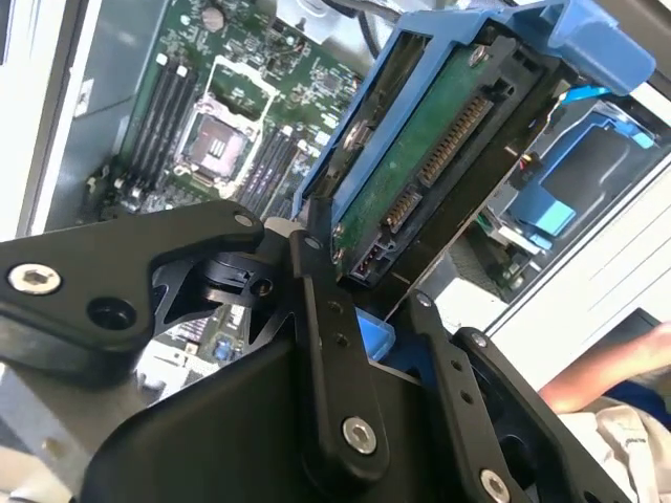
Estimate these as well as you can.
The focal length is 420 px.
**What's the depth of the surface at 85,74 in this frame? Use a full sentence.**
The range from the camera to the surface at 85,74 is 0.291 m.

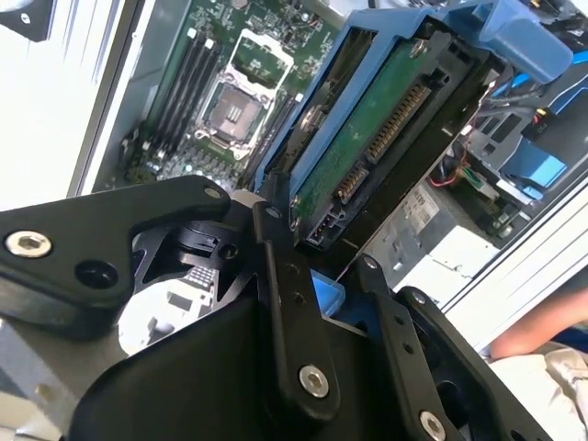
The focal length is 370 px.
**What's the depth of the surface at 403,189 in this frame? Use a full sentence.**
The range from the camera to the surface at 403,189 is 0.115 m.

